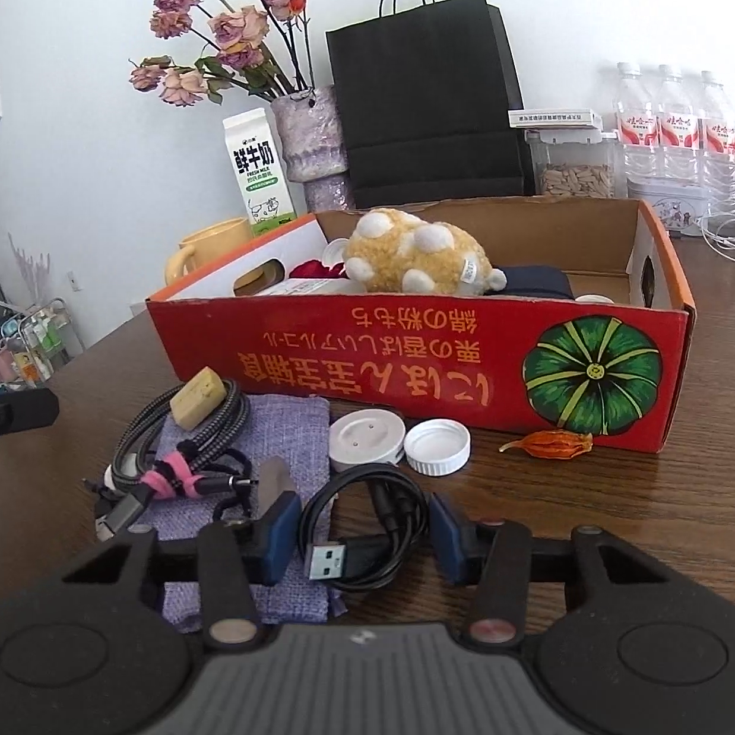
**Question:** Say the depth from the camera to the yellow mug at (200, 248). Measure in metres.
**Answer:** 0.476 m

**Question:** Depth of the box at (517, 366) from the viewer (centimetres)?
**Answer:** 17.6 cm

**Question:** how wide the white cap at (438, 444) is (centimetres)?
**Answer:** 2.9 cm

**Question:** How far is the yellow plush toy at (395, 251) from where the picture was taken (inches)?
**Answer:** 10.5 in

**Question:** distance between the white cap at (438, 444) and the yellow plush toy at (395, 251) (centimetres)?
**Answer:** 13.5 cm

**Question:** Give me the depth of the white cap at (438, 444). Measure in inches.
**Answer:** 7.7 in

